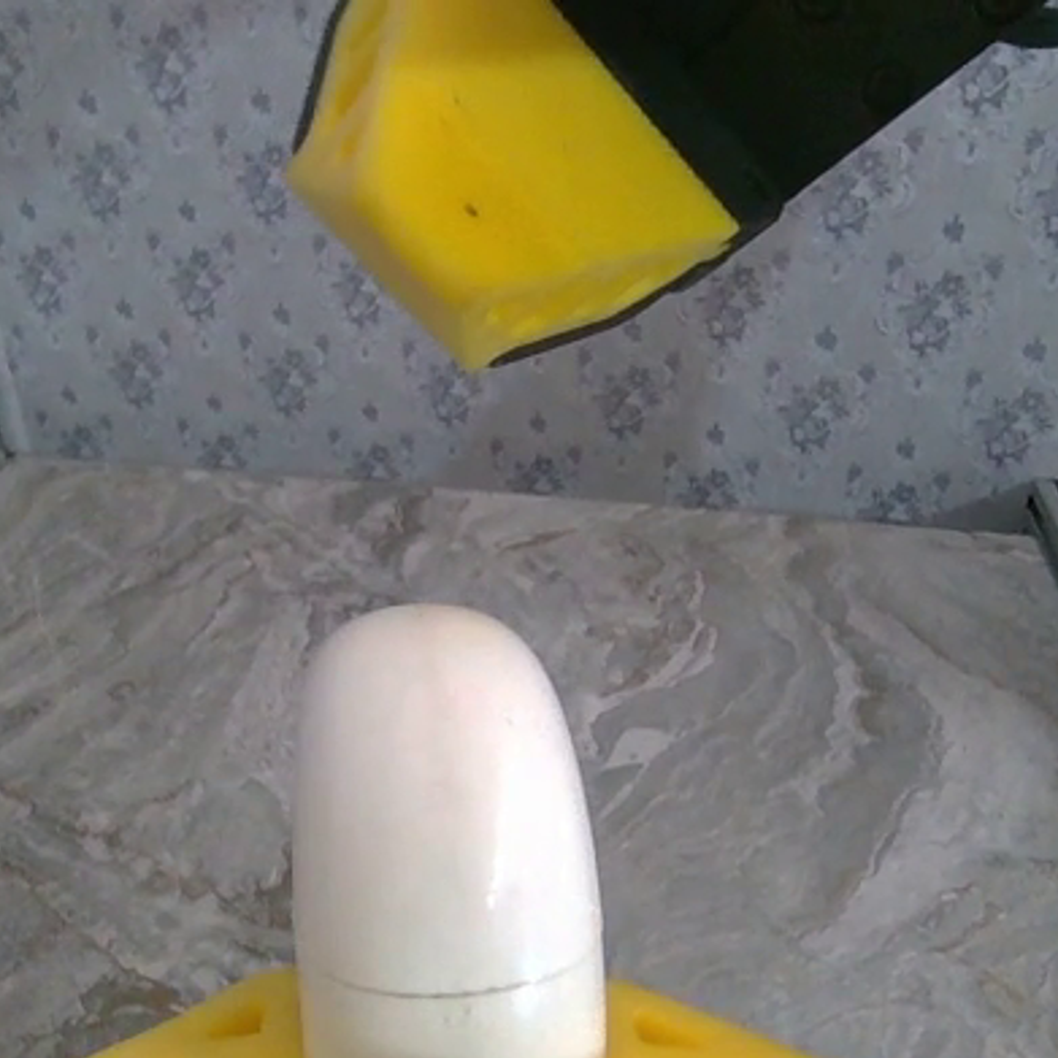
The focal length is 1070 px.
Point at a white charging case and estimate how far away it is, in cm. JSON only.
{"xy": [450, 951], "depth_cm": 6.1}
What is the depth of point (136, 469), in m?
0.69
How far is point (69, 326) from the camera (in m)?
0.75
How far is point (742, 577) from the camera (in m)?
0.56
